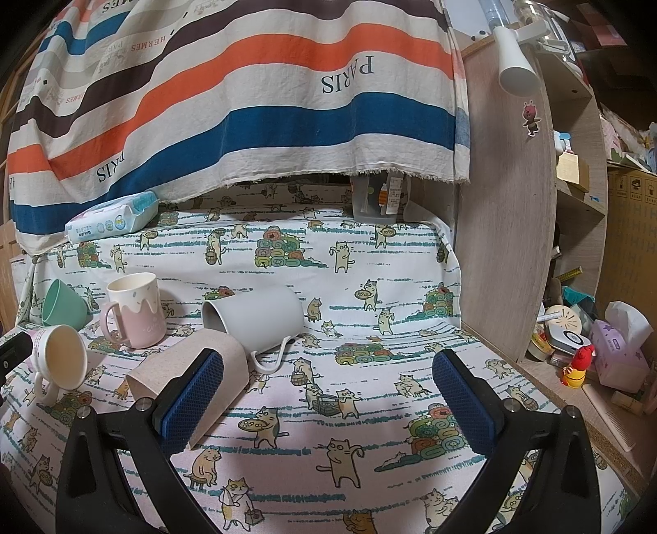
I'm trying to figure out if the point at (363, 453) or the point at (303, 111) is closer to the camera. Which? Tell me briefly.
The point at (363, 453), I think.
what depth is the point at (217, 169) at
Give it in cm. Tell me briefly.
Looks like 34.5 cm.
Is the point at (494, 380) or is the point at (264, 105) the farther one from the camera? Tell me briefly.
The point at (264, 105).
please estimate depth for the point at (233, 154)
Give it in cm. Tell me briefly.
I'd estimate 30.6 cm.
